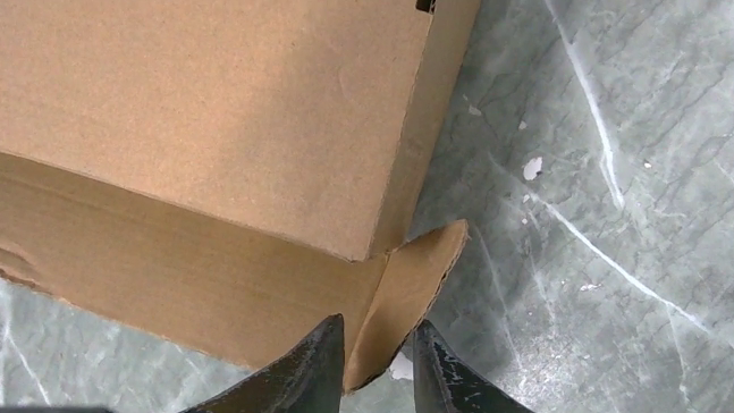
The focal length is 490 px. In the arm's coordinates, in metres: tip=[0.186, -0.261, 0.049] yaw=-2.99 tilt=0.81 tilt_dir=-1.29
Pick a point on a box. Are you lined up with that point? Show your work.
Box: pixel (177, 140)
Spot straight below the gripper: (381, 322)
Offset right in the picture: about -0.048 m
Offset up in the picture: about 0.052 m
Picture right, in the arm's axes = (cos(yaw), sin(yaw)) = (cos(-2.99), sin(-2.99)) = (-0.989, -0.151)
Picture up, in the arm's axes = (-sin(yaw), cos(yaw)) = (0.151, -0.989)
Move = offset right * picture right + offset up * picture up = -0.048 * (-0.989, -0.151) + 0.052 * (0.151, -0.989) = (0.055, -0.044) m
Target = tip + move = (0.186, -0.261) + (0.055, -0.044) = (0.241, -0.305) m
Length of the move = sqrt(0.055^2 + (-0.044)^2) = 0.070 m
Lined up (within 0.02 m)? 0.070 >= 0.02, so no
